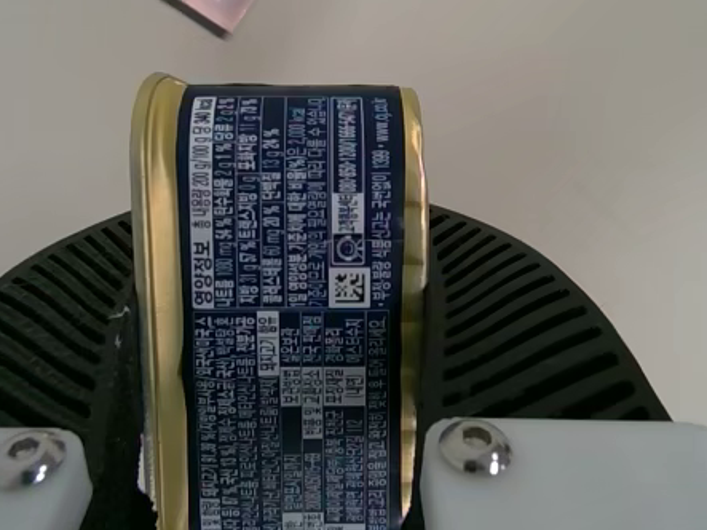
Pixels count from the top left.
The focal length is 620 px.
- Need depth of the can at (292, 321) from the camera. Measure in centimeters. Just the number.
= 10.5
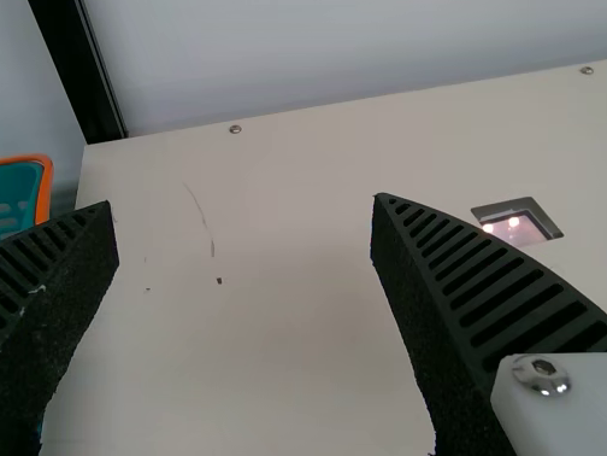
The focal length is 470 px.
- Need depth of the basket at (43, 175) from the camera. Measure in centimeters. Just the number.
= 36.4
